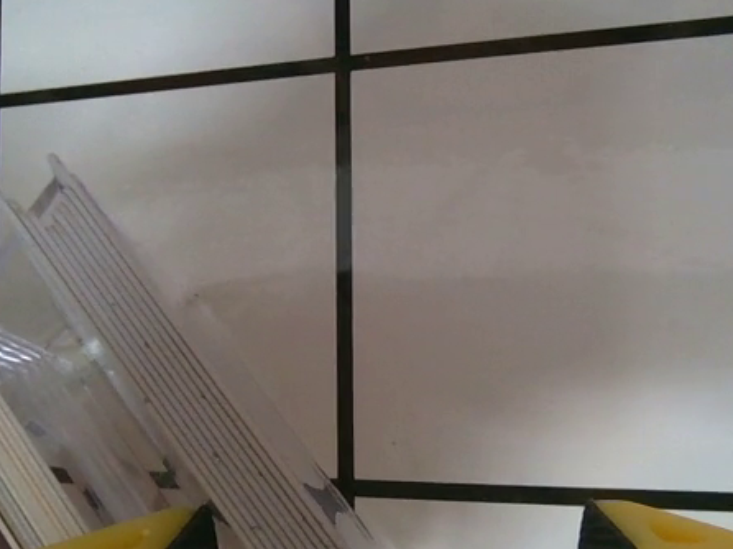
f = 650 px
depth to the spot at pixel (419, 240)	15 cm
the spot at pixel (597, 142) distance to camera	14 cm
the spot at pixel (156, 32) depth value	17 cm
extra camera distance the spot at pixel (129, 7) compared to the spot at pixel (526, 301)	3 cm
